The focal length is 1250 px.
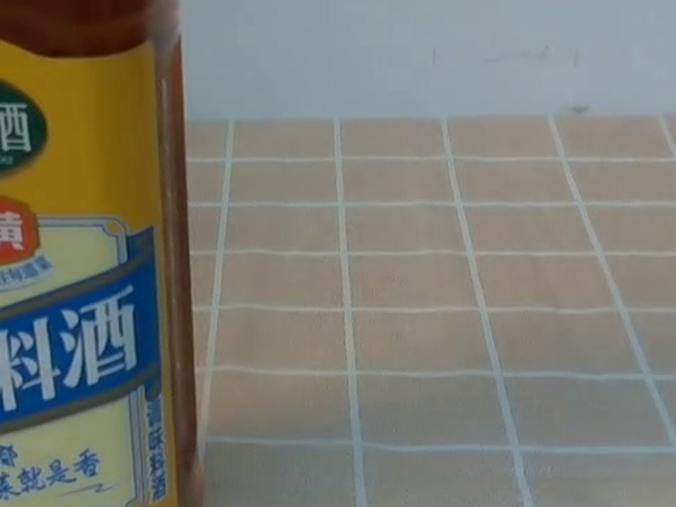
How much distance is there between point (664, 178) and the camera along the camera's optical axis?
566 mm

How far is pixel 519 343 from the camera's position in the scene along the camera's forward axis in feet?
1.480

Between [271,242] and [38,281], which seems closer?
[38,281]

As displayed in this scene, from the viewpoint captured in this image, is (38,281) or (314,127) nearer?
(38,281)

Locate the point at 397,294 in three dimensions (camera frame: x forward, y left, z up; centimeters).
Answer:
(47.4, -2.2, -1.6)

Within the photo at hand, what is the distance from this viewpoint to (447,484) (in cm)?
38.2

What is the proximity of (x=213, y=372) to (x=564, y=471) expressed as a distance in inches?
4.66

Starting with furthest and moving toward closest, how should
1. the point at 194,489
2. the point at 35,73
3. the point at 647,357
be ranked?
1. the point at 647,357
2. the point at 194,489
3. the point at 35,73

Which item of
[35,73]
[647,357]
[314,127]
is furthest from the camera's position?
[314,127]

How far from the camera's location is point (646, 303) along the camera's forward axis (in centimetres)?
47.7

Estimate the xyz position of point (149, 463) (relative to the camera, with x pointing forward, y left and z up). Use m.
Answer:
(0.283, 0.043, -0.048)

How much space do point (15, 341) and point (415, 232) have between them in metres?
0.274

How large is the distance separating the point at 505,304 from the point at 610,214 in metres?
0.086

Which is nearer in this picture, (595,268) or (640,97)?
(595,268)

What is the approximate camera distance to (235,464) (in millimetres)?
383

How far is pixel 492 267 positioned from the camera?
0.495 m

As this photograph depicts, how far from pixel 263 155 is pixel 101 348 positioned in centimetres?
31.5

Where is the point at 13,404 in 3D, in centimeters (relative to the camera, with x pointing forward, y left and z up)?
(27.2, 7.2, -3.3)

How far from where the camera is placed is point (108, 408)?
27.2cm

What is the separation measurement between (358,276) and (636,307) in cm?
10.1

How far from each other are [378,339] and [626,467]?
0.320ft

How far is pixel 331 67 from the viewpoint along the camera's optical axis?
1.995 feet

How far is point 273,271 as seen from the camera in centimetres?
48.4
